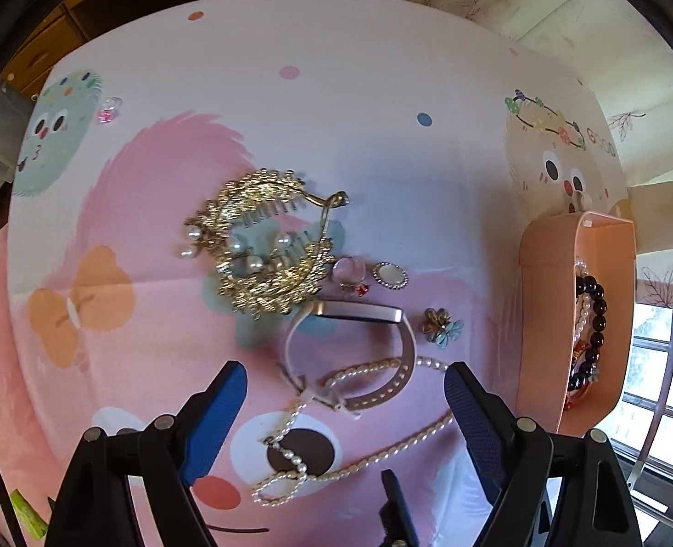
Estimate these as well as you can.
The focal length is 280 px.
Seen from the camera, the spot at pixel (261,87) lies at a depth of 0.140m.
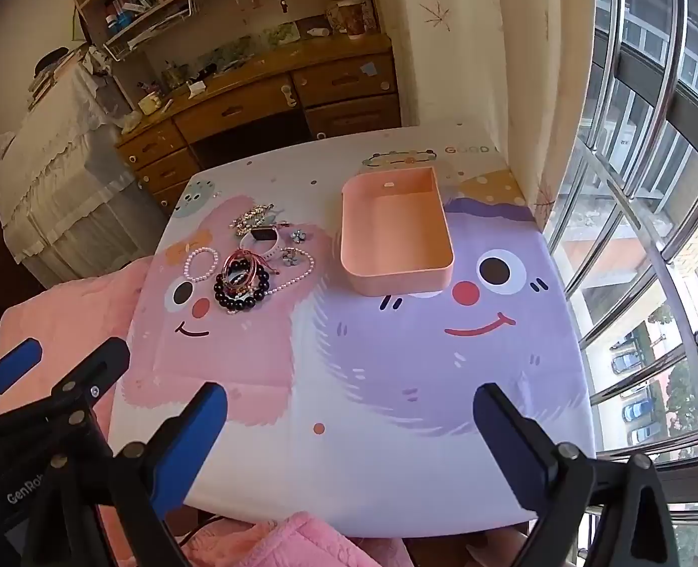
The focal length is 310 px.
Seen from the camera, the spot at pixel (162,199) lies at a depth of 1.242m.
